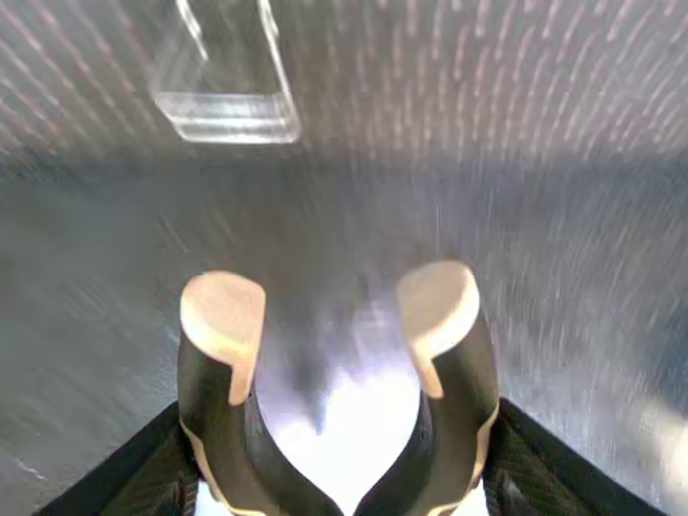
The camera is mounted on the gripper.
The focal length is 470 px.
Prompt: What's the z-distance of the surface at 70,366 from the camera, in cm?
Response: That's 24.1 cm.

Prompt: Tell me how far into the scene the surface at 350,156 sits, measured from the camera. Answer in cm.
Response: Around 26.7 cm.

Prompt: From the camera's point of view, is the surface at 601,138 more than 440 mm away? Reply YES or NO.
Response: NO

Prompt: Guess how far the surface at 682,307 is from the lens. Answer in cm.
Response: Around 27.6 cm.

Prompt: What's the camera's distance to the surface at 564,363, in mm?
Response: I'd estimate 266 mm.

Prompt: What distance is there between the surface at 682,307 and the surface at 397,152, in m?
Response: Approximately 0.190 m.

